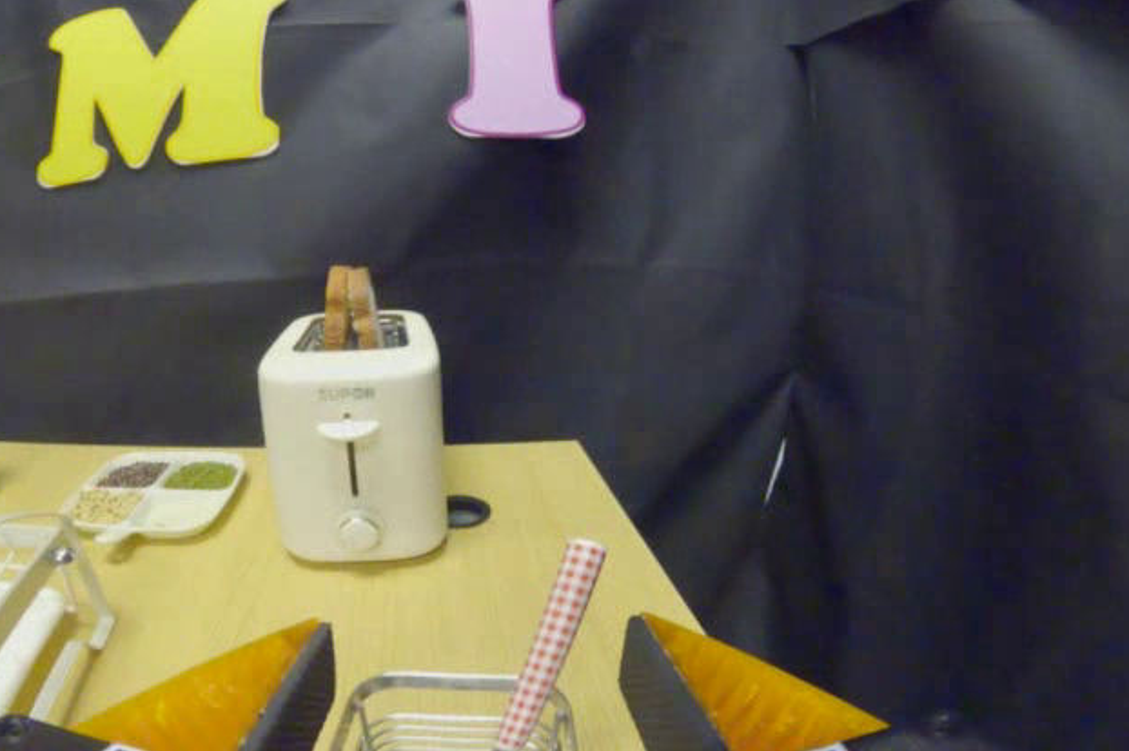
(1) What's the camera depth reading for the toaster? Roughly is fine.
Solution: ~39 centimetres
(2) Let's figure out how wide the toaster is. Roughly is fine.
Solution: ~13 centimetres
